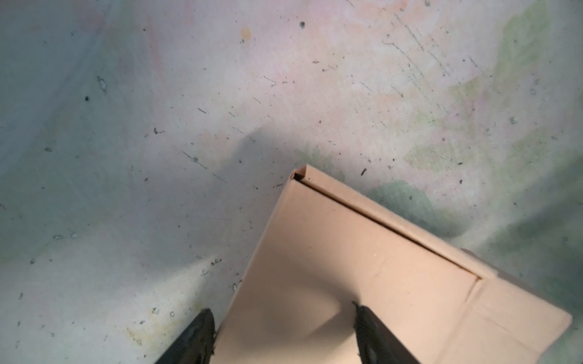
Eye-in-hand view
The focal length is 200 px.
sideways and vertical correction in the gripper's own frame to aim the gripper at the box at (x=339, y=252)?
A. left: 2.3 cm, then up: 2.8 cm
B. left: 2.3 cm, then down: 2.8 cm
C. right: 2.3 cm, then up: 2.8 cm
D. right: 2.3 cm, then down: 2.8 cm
C. right: 2.3 cm, then up: 2.8 cm
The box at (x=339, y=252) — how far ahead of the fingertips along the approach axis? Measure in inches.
0.2 in.
